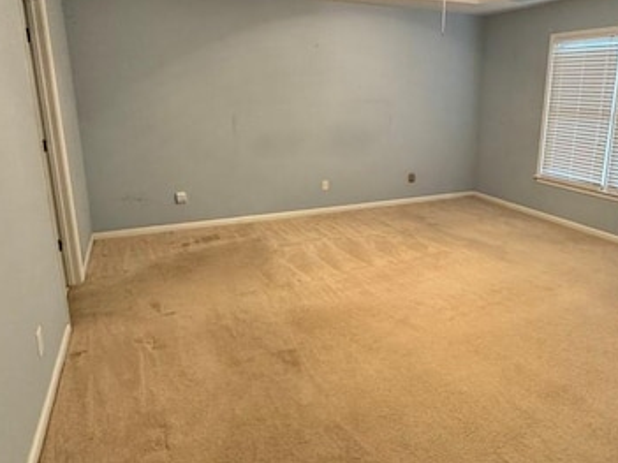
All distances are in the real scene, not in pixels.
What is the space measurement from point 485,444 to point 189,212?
3678 millimetres

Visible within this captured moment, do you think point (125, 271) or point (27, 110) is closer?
point (27, 110)

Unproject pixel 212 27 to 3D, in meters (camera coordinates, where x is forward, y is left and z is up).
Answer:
(4.32, 0.90, 1.98)

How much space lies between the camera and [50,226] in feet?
8.59

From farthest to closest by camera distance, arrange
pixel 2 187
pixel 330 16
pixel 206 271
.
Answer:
pixel 330 16, pixel 206 271, pixel 2 187

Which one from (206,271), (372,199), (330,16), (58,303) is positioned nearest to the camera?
(58,303)

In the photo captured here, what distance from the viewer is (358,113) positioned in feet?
16.8

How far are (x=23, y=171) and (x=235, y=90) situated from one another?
2.68 meters

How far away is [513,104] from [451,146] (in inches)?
36.9

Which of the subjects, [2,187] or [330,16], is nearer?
[2,187]

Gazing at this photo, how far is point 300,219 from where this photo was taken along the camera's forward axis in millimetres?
5101

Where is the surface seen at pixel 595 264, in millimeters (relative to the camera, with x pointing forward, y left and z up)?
(3592, -2458, -281)

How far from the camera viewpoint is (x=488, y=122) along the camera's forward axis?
18.1 feet

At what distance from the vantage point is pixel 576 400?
209cm

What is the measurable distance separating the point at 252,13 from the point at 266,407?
3733 mm

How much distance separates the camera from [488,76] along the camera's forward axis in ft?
17.7

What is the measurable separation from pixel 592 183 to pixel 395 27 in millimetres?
2777

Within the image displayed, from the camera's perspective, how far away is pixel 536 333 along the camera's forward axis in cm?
265

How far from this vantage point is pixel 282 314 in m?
3.04

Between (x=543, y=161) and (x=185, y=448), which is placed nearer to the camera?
(x=185, y=448)

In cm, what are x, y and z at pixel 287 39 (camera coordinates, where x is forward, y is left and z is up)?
(459, 19, 201)

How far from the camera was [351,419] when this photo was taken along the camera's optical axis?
209 cm

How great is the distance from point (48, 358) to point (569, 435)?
94.5 inches
